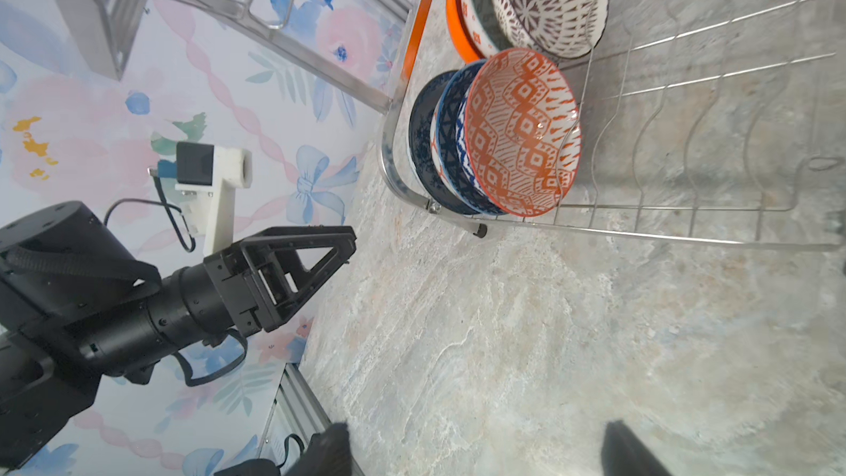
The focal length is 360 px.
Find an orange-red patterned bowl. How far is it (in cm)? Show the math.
Location: (520, 134)
Edges: (506, 211), (538, 53)
Size in the image = √((538 - 506)² + (211 - 53)²) = 161 px
Physical size ≈ 11.9 cm
Depth = focal length × physical size / size in the image = 360 × 11.9 / 161 = 26.6 cm
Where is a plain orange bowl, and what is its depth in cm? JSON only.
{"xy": [463, 38], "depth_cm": 31.2}
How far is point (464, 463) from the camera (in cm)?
36.4
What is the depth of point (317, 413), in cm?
59.7
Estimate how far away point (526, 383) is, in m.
0.34
